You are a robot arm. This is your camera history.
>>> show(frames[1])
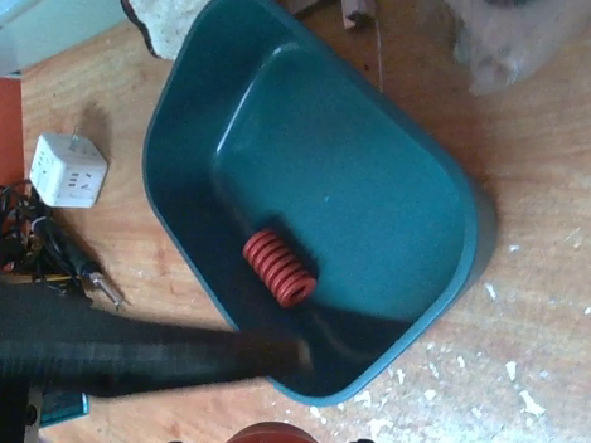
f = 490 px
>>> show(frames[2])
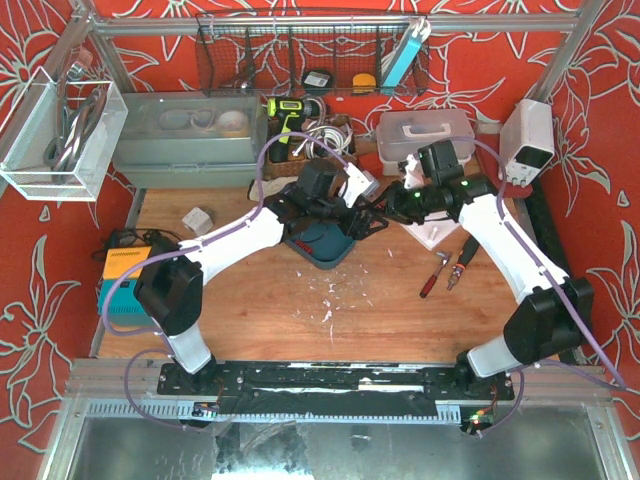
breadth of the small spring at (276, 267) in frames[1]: 3 cm
